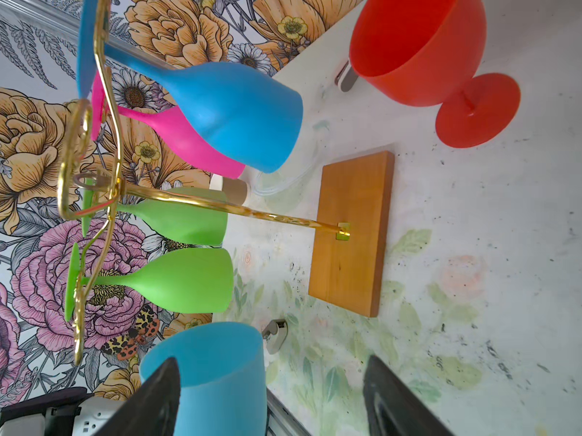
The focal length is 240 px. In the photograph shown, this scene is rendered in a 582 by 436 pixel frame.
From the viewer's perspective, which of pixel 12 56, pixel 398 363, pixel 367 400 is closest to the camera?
pixel 367 400

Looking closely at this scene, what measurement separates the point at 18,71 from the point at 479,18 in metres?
0.85

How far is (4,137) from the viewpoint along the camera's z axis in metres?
0.51

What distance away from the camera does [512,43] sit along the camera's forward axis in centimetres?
28.2

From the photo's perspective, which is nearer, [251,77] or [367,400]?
[367,400]

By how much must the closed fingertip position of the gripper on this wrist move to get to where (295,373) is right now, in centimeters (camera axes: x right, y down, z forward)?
(1.6, 21.4, 34.8)

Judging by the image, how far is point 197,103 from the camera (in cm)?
19.9

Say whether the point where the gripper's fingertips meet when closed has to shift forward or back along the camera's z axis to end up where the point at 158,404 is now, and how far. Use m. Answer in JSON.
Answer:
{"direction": "back", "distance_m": 0.023}

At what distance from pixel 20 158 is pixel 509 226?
90.0cm

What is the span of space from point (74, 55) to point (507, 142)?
0.89 meters

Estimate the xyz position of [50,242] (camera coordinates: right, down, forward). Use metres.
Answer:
(-0.602, 0.055, 0.559)

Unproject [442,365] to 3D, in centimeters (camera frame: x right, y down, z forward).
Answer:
(16.4, 15.1, 27.4)

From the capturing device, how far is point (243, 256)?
0.66 m

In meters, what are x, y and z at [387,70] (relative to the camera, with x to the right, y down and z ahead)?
(0.085, -0.123, 0.233)

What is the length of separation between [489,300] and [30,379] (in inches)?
36.65

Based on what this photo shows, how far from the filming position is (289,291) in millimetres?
488

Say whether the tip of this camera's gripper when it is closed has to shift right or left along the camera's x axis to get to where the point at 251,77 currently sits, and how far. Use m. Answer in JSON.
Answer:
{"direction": "left", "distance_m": 0.026}

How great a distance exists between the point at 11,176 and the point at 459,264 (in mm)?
877

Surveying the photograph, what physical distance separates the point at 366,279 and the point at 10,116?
0.82 meters

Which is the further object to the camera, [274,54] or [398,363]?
[274,54]

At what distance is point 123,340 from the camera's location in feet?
2.15

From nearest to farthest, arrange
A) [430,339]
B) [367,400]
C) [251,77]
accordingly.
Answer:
[367,400], [251,77], [430,339]

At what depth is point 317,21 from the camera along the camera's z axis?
21.24 inches

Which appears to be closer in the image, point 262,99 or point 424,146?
point 262,99

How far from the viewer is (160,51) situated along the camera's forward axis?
66.7cm

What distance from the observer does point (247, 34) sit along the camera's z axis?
1.931ft

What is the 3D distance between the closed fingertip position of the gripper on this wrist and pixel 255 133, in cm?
17.8
